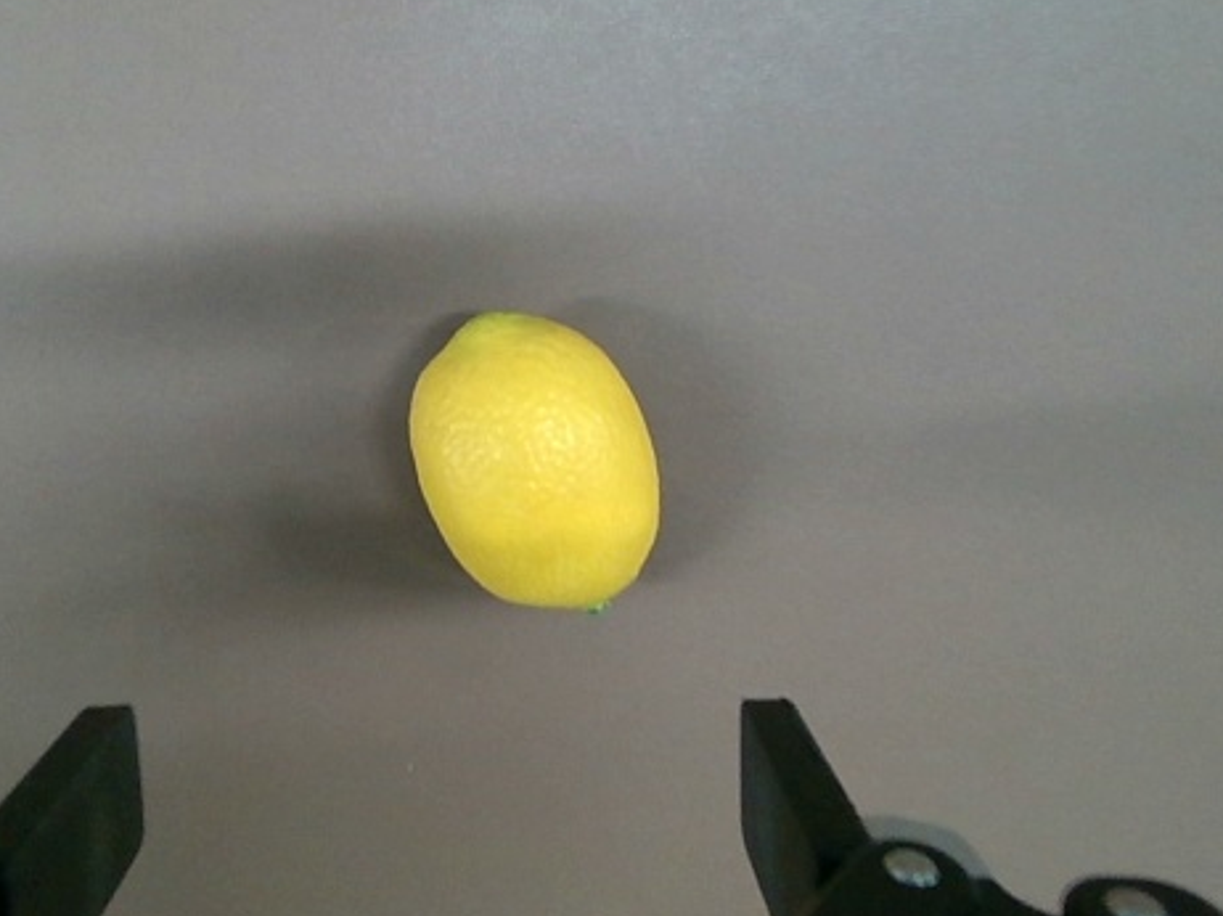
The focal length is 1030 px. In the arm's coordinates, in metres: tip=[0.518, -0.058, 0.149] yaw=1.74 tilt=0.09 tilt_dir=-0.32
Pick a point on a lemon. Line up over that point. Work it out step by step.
Lemon: at (530, 438)
Spot straight below the gripper: (481, 493)
Gap right in the picture ≈ 0.013 m
Gap up in the picture ≈ 0.015 m
Picture right, in the arm's axes = (cos(yaw), sin(yaw)) = (cos(1.74), sin(1.74)) = (-0.168, 0.986)
Picture up, in the arm's axes = (-sin(yaw), cos(yaw)) = (-0.986, -0.168)
Move = gap right · picture right + gap up · picture up = 0.013 · (-0.168, 0.986) + 0.015 · (-0.986, -0.168) = (-0.017, 0.010) m
New position = tip + move = (0.518, -0.058) + (-0.017, 0.010) = (0.501, -0.048) m
Distance to move = √((-0.017)² + 0.010²) = 0.01972 m
Lined up before the move (within 0.02 m)? 0.01972 < 0.02, so yes
